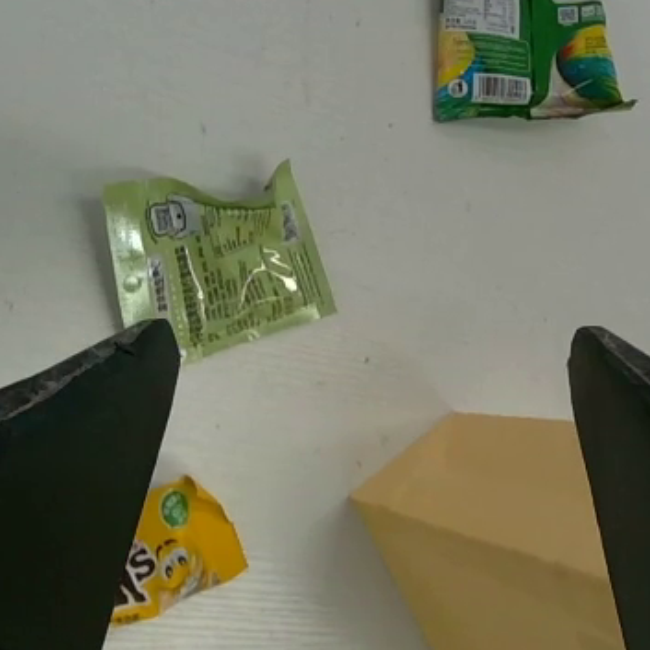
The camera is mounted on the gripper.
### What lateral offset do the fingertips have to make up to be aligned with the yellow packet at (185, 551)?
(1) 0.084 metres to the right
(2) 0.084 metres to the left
2

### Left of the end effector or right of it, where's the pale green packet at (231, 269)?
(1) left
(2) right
1

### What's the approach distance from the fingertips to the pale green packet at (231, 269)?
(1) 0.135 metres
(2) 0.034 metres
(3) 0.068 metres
1

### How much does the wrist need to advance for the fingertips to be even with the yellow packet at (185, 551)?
0.015 metres.

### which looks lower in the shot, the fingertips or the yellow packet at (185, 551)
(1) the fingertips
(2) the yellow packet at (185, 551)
2

